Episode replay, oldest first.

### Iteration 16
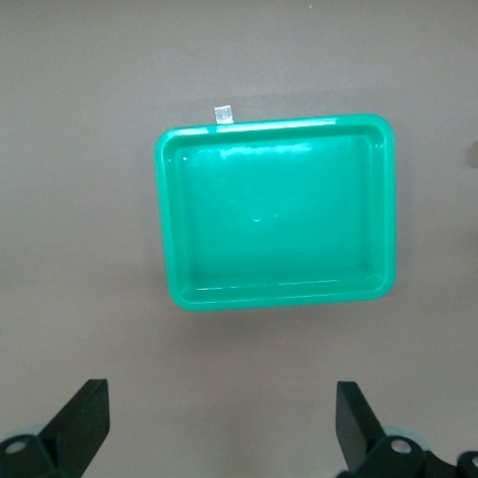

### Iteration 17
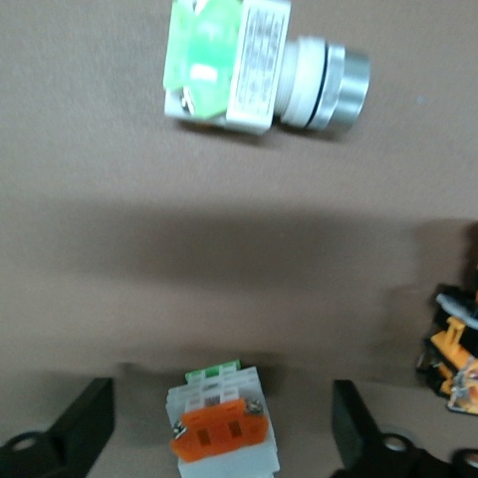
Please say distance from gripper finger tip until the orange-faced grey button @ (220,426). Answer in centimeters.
about 2.2 cm
